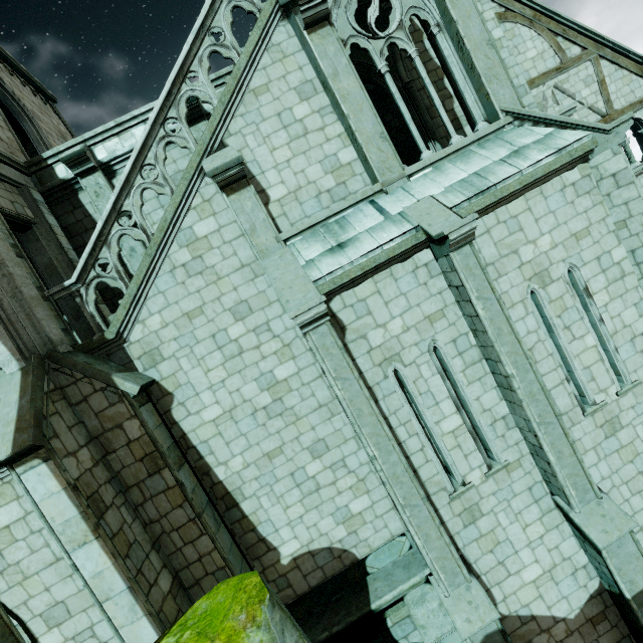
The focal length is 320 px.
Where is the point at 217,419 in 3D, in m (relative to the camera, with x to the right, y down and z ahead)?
(-2.34, 2.20, 7.23)

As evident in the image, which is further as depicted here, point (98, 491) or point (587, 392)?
point (587, 392)

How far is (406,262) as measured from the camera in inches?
257

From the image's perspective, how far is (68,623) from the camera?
5.70m

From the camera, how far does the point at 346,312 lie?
6434 millimetres

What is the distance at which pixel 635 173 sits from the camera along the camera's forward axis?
11469 millimetres

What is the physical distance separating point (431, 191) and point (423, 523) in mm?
6630

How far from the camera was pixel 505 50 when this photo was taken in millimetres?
10391

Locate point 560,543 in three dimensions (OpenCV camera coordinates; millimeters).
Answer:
(5108, 4743, 6883)

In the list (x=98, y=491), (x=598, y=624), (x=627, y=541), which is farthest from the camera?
(x=598, y=624)

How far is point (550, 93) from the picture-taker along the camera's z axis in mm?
11219

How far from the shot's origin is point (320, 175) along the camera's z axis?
732 cm

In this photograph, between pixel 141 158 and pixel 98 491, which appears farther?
pixel 141 158

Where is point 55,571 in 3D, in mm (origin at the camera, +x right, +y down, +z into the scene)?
(-4669, 4386, 5648)

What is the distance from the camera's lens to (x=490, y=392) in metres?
6.79

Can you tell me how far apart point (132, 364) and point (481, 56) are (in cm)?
1034

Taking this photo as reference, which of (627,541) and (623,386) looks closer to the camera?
(627,541)

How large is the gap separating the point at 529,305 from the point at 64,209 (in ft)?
40.2

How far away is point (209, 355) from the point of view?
23.5 ft

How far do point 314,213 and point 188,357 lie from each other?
4.30 meters

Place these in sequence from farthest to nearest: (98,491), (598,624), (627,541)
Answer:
(598,624) > (627,541) > (98,491)

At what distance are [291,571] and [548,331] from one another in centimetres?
801

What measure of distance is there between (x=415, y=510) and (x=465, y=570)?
1.57m
